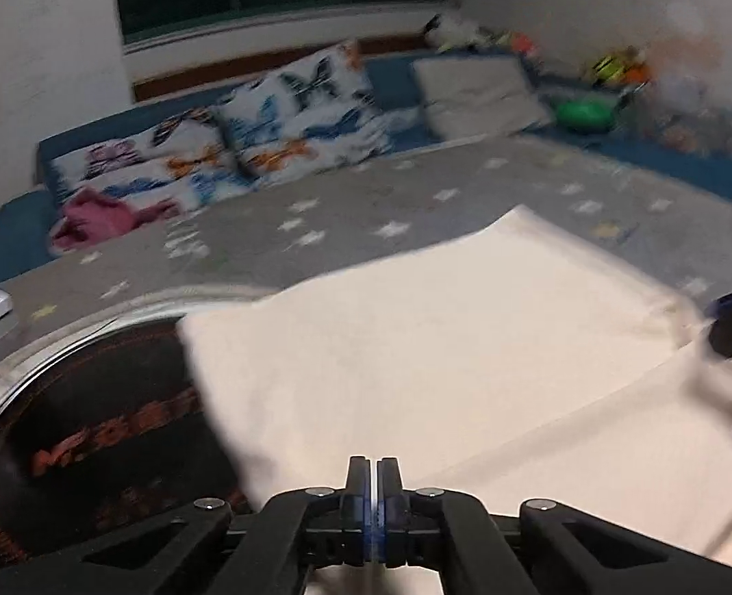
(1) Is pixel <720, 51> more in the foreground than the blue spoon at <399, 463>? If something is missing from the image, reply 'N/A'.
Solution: N/A
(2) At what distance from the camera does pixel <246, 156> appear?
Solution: 1.776 m
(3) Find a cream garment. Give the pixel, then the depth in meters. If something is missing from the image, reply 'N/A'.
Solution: <437, 357>, 0.276 m
